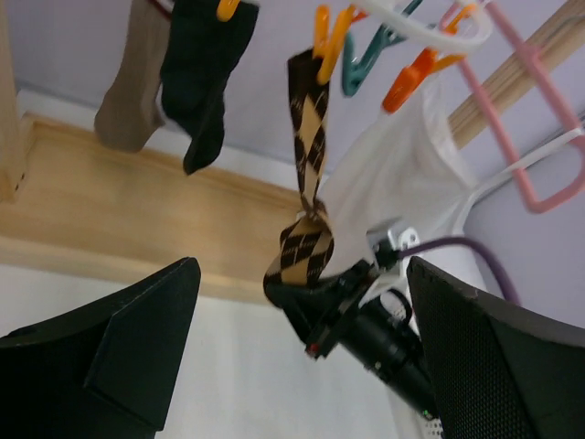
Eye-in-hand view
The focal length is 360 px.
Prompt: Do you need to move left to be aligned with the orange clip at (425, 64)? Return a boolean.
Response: False

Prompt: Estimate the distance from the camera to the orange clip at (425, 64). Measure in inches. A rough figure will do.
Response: 11 inches

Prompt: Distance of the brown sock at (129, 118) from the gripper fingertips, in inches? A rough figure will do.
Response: 15 inches

